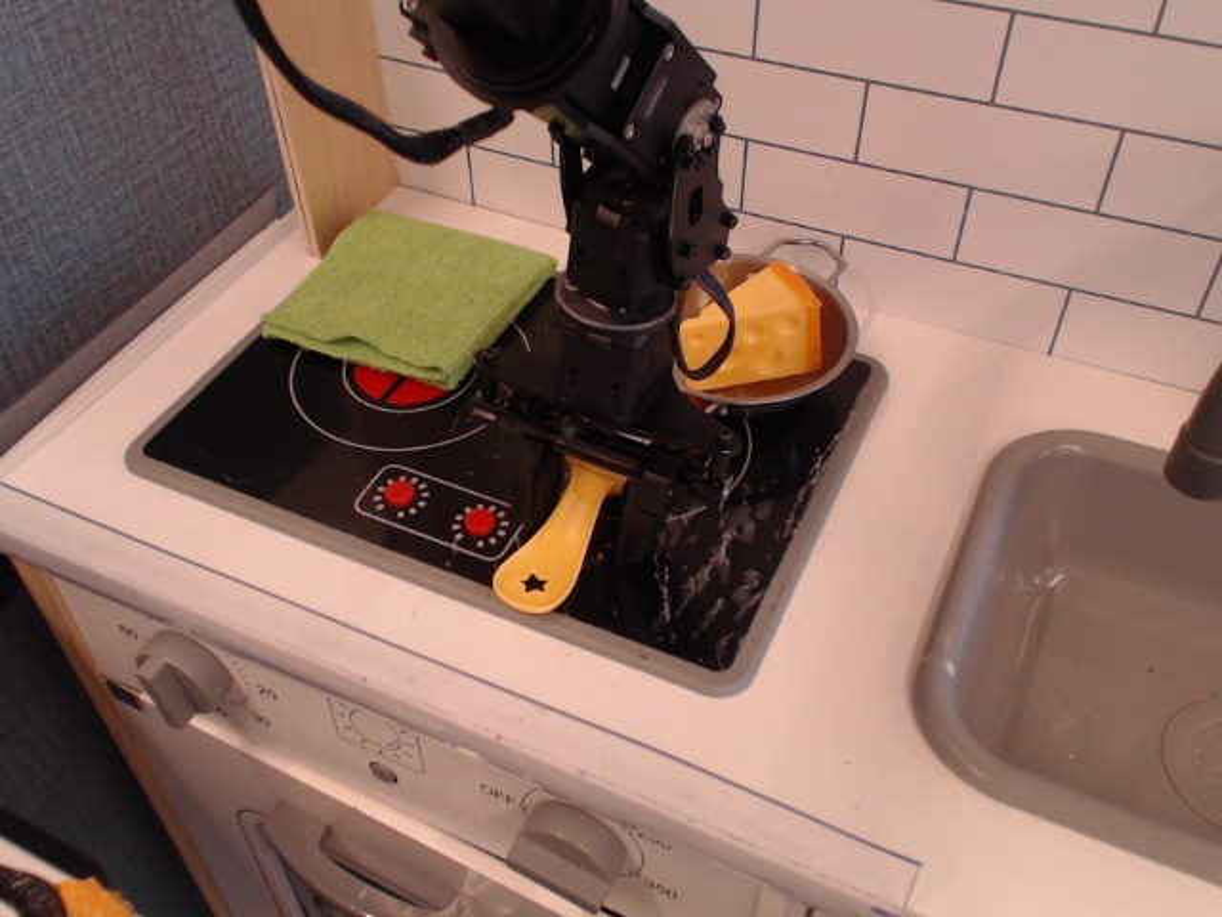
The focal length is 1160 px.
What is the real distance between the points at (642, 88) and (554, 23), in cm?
5.2
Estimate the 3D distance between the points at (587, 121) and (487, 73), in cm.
4.2
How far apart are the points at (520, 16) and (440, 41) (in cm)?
3.9
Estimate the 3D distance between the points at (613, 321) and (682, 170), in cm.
5.9
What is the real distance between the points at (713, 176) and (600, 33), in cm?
9.6
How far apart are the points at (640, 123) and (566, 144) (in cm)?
5.0
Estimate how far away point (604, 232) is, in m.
0.358
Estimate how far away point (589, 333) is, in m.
0.373
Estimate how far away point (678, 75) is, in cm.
30.9
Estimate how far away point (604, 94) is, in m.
0.294
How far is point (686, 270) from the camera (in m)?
0.365
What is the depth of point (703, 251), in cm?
37.0
